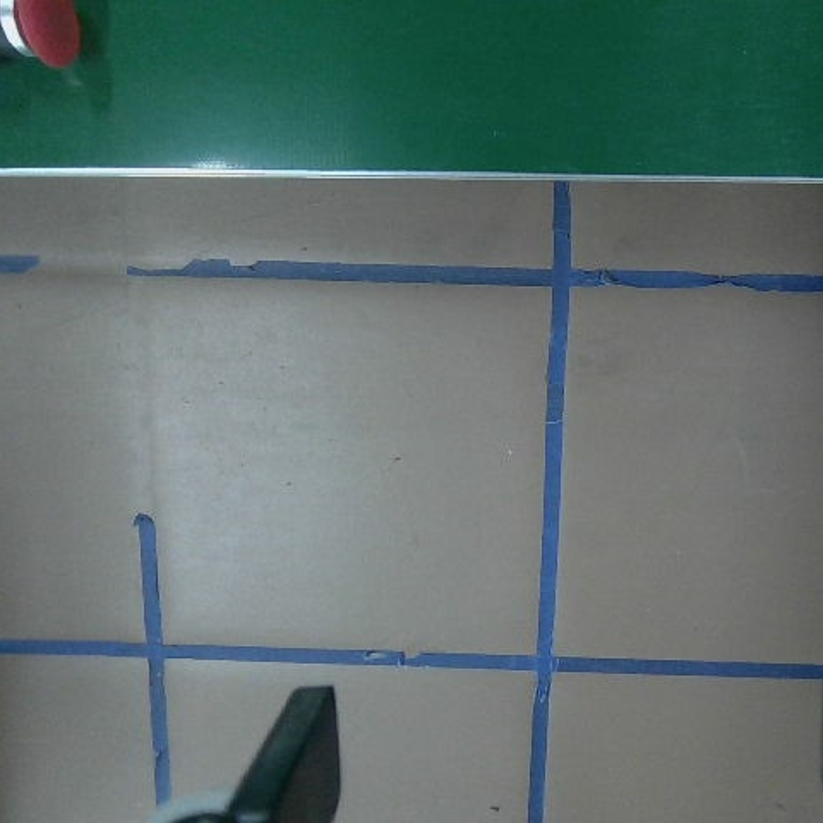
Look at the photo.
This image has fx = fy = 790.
### sideways move needed to align with the red button, in cm? Use a full sentence.
Taken left-right from the claw, the red button is located 22.2cm to the left.

### What's the vertical misalignment between the gripper heading and the red button, seen in the wrist cam, in cm? Use a full sentence.
Relative to where the jaws point in the wrist view, the red button is 21.0cm up.

### how much further forward from the jaw tips to the red button
In cm, please. Use a full sentence.
Only counting the approach direction, the red button is forward of the fingertip plane by 21.1cm.

